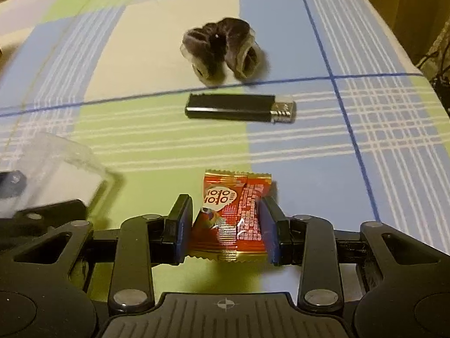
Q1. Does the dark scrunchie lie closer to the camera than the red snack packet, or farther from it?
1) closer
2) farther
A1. 2)

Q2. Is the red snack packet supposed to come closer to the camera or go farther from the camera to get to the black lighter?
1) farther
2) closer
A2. 1)

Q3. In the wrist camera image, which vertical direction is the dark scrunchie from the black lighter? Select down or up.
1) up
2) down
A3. 1)

